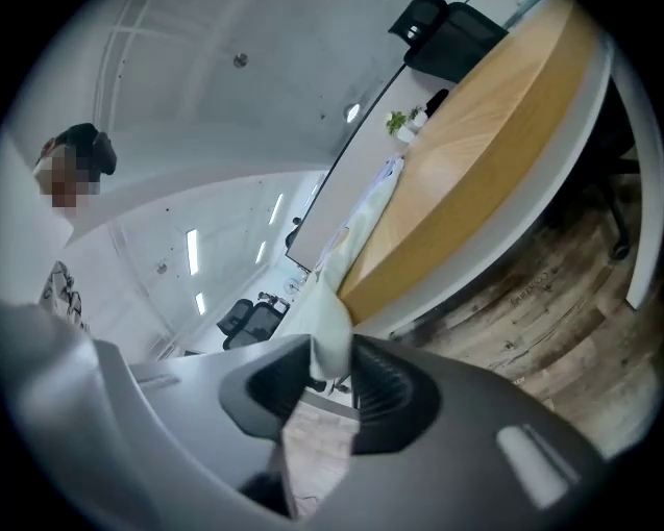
Prompt: How far apart are point (x=269, y=131) and point (x=283, y=242) in real space, point to point? Tell me briefly.
Response: About 14.5 ft.

Prompt: How far apart are point (x=441, y=170) and point (x=196, y=216) in real space, point to point? Tell me briefly.
Response: About 13.9 ft.

Prompt: How far apart are point (x=295, y=161) and point (x=330, y=353) in real space, point to point? Tell me briefly.
Response: About 10.9 ft.

Prompt: So how far away from us is point (x=269, y=131) in this picture? Tell me briefly.
Response: It's roughly 8.5 ft from the lens.

Prompt: Point (x=196, y=216): how much farther than point (x=436, y=178)? Tell me briefly.
Response: About 8.9 ft.

